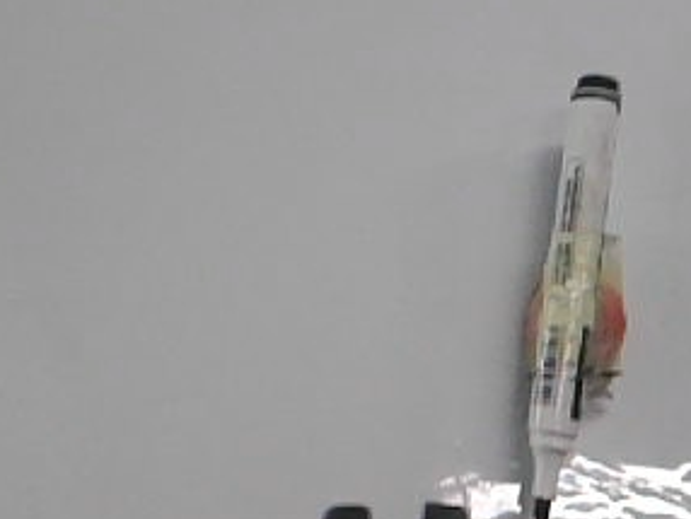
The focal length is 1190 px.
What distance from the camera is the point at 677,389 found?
0.36 metres

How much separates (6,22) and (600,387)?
0.738 ft

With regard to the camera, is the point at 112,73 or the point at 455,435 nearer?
the point at 455,435

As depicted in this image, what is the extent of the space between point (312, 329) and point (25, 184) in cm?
10.2

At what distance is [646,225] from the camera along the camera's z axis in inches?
14.73

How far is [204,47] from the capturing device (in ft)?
1.29

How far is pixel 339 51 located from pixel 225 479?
142mm

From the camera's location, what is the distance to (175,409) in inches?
14.24

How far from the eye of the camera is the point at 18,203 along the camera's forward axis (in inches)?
14.95

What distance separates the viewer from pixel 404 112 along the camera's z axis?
15.17 inches

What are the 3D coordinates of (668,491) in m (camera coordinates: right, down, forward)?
(0.096, 0.069, 0.354)

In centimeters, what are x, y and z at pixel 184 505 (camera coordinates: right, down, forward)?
(-4.7, 7.3, 35.4)

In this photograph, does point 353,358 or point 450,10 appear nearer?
point 353,358

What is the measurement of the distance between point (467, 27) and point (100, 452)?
0.18 metres

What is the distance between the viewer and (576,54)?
1.277ft

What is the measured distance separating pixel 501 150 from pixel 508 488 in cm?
10.7

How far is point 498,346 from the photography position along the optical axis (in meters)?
0.36

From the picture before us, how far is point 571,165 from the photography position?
1.174 feet

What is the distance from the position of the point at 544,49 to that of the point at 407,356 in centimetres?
11.2

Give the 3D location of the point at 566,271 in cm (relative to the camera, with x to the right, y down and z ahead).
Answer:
(6.5, 0.4, 34.9)
